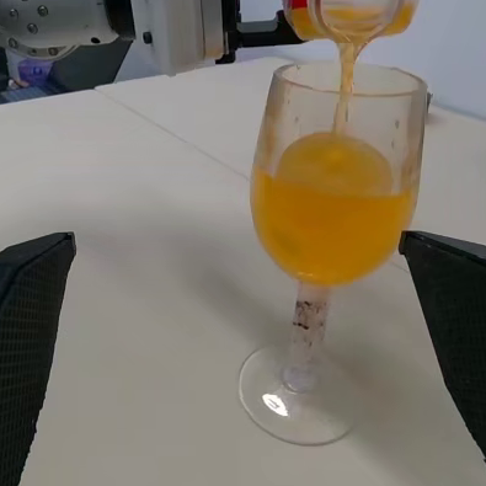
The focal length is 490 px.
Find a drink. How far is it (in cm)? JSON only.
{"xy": [331, 213], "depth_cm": 18.0}
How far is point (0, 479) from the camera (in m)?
0.065
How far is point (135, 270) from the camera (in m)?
0.355
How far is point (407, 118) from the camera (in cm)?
17.5
